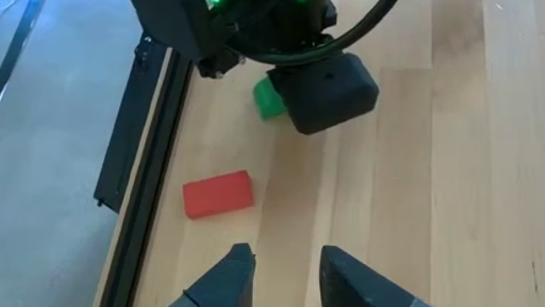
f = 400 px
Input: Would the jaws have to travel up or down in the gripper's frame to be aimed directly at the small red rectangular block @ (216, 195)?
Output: Down
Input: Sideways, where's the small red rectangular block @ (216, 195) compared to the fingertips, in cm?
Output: Left by 4.2 cm
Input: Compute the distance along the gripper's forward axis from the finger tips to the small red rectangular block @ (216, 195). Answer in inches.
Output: Around 9.3 in
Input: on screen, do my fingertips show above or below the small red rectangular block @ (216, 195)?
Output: Below
